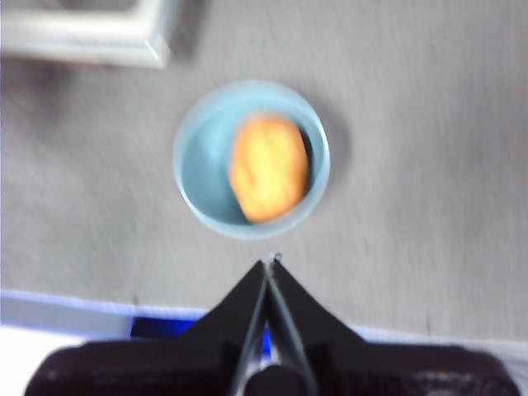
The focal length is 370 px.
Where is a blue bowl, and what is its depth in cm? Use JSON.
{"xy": [206, 134], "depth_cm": 31.8}
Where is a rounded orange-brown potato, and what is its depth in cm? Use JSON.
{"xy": [268, 172], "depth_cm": 27.9}
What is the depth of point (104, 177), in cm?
36.7
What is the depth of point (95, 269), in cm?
34.9
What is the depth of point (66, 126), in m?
0.385
